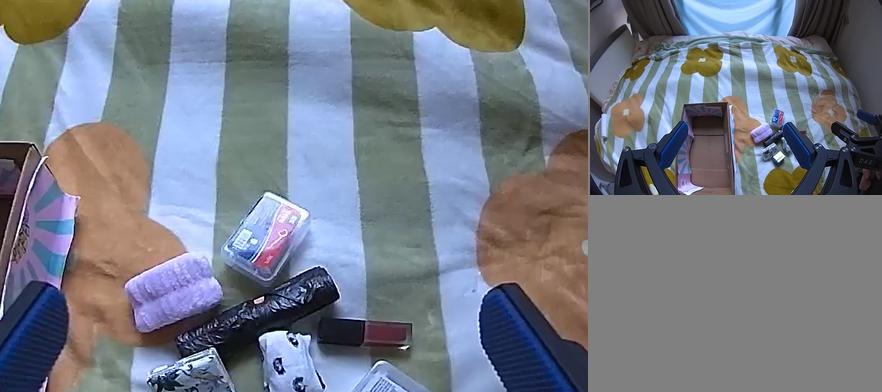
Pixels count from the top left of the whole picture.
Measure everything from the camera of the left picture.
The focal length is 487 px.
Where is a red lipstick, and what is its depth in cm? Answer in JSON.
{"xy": [367, 333], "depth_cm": 39.4}
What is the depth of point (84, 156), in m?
0.502
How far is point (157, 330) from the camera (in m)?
0.411
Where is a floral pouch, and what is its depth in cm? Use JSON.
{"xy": [189, 383], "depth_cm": 35.9}
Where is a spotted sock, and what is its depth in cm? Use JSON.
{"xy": [291, 371], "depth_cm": 36.1}
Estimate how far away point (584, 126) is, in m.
0.462
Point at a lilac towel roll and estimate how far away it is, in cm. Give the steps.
Pixel: (174, 291)
Edge pixels: (162, 263), (183, 320)
Size in the image = sqrt((183 - 162)^2 + (320 - 263)^2) = 61 px
Actual size ≈ 5.2 cm
Distance from the camera = focal length * actual size / size in the image = 487 * 5.2 / 61 = 41.5 cm
